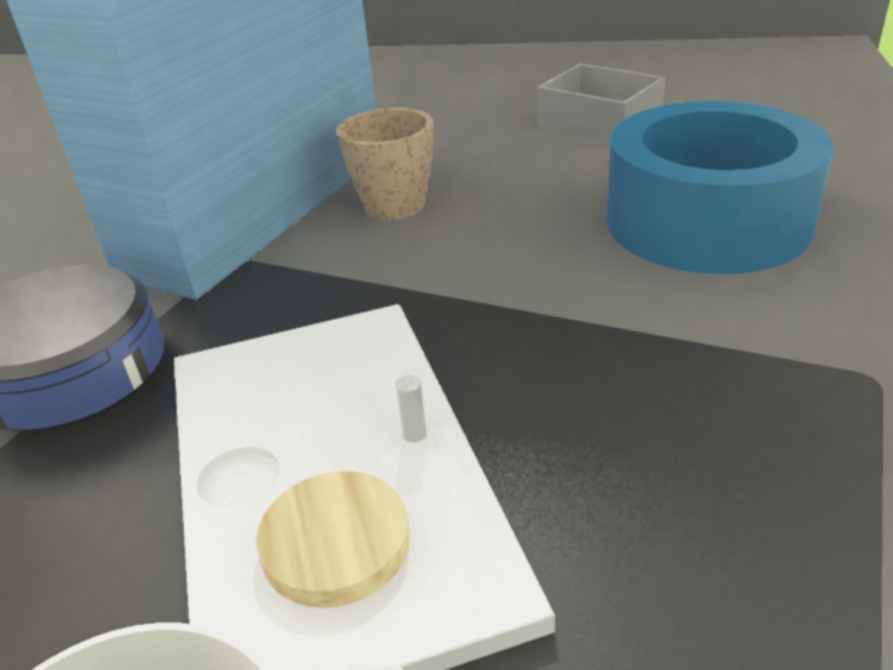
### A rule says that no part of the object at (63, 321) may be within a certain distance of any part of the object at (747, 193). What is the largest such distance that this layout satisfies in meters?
0.236

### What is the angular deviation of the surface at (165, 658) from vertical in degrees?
0

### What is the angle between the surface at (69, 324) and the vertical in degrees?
90

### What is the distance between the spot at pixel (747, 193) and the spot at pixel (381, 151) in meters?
0.188

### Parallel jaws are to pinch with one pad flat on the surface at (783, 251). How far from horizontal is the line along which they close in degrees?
0

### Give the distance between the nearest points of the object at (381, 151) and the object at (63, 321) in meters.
0.136

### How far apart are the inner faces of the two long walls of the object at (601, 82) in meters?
0.052

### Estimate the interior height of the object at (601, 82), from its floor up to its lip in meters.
0.026

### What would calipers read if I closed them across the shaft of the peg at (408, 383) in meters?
0.009

